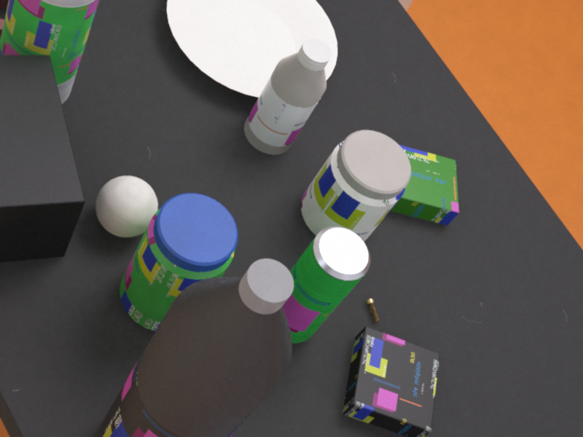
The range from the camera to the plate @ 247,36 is one hundred sixteen centimetres.
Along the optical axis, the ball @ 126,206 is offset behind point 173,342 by twenty-six centimetres.
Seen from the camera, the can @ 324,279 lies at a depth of eighty-eight centimetres.
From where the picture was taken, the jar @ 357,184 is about ninety-eight centimetres away.
